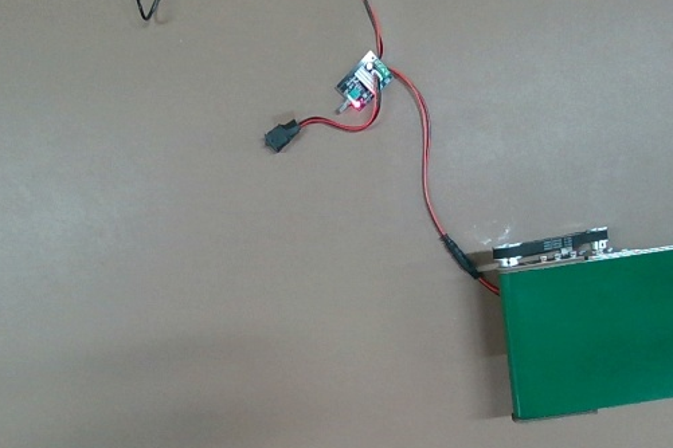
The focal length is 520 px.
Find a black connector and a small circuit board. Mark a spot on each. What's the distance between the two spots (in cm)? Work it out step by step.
Black connector: pixel (277, 138), depth ~ 54.0 cm
Small circuit board: pixel (357, 87), depth ~ 53.5 cm
Difference in the image plane ~ 9.8 cm
Depth difference = 54.0 - 53.5 = 0.5 cm
Straight-line distance = sqrt(difference in the image plane**2 + depth difference**2) = sqrt(9.8**2 + 0.5**2) = 9.8 cm
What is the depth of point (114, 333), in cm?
58.8
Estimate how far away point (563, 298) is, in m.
0.50
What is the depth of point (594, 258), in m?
0.49
